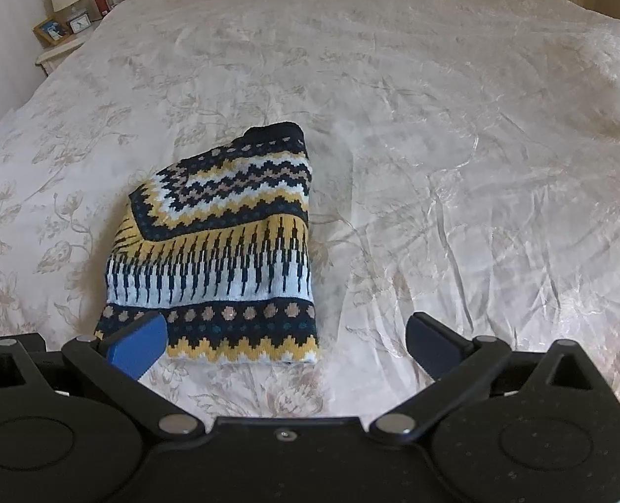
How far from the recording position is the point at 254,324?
29.2 cm

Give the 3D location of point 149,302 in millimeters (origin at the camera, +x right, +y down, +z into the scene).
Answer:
(-150, 49, 317)

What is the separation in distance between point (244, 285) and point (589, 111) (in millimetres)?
523

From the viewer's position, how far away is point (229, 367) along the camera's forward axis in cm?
29.0

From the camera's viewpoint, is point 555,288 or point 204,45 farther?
point 204,45

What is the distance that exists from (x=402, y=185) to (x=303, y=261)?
15.0cm

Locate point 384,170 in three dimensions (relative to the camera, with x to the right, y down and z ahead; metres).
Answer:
(0.084, -0.091, 0.399)

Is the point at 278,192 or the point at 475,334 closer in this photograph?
the point at 475,334

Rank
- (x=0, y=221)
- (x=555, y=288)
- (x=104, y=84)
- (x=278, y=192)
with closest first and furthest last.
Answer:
(x=555, y=288)
(x=278, y=192)
(x=0, y=221)
(x=104, y=84)

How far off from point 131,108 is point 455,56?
592mm

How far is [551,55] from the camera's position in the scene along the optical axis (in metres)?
0.466

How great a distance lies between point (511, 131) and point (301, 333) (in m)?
0.365

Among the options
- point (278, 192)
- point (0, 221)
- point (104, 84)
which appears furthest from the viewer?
point (104, 84)

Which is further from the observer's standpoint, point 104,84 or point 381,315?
point 104,84

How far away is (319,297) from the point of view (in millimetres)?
318

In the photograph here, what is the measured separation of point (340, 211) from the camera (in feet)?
1.218

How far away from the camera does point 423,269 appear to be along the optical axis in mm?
323

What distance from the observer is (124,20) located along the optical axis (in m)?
0.967

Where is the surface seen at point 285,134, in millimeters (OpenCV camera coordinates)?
(-29, -143, 426)

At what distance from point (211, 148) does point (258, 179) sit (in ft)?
0.463

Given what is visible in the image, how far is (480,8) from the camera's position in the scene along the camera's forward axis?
62.7 centimetres

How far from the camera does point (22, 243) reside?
42.4cm

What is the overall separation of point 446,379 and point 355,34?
0.705m
